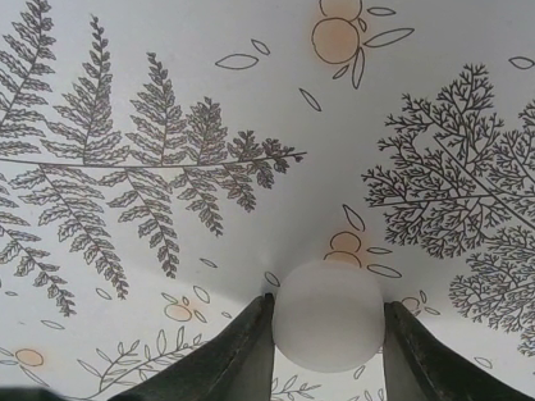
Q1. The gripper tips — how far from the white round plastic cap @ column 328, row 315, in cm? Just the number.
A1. 1.1

